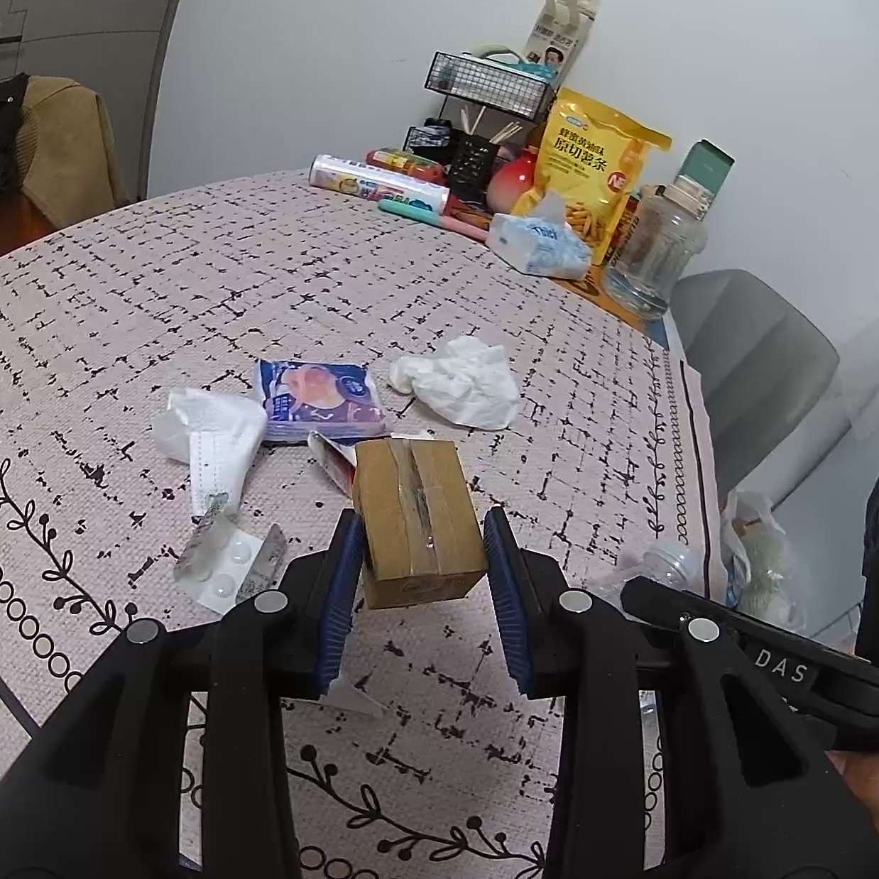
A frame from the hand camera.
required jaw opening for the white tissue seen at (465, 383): 5.7 centimeters
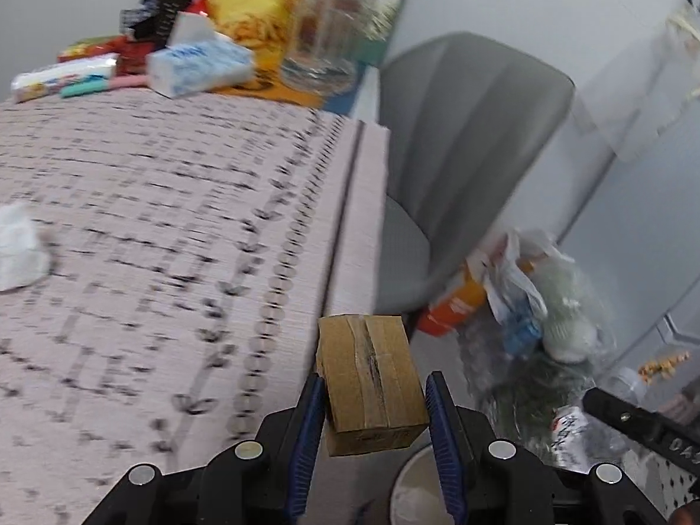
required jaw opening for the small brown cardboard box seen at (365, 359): 3.1 centimeters
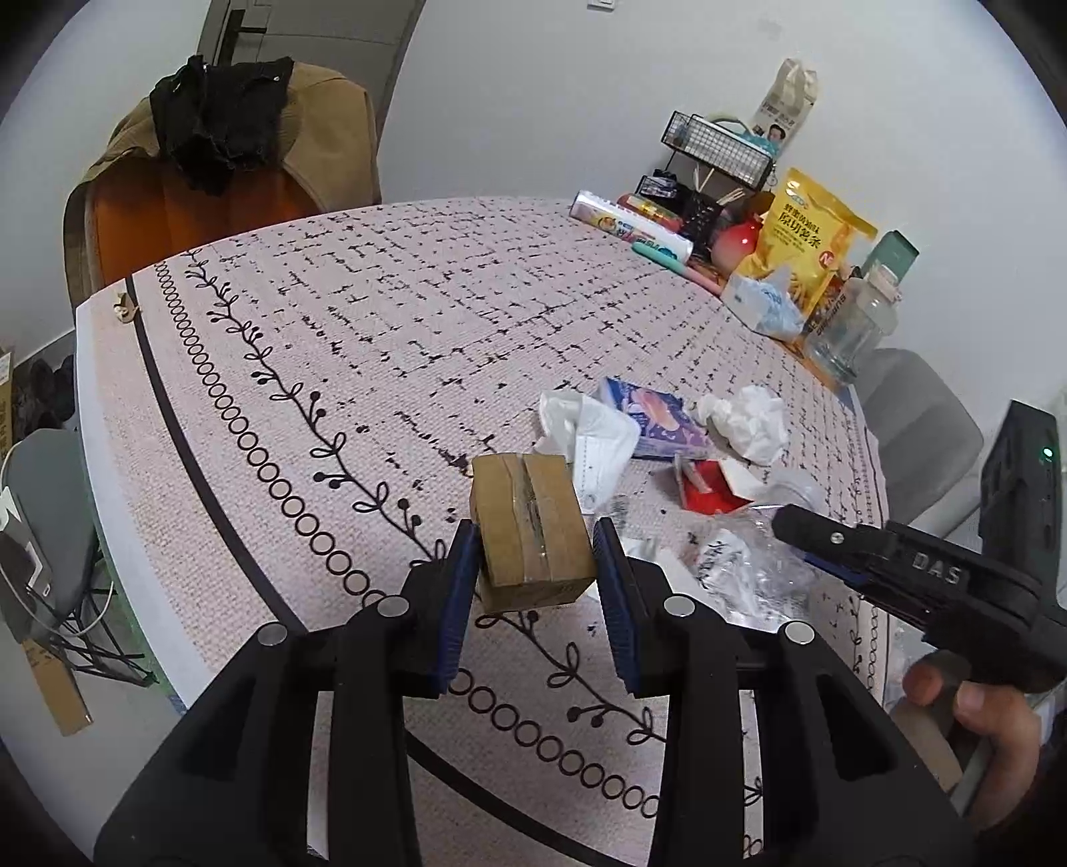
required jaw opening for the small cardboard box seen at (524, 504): 3.1 centimeters
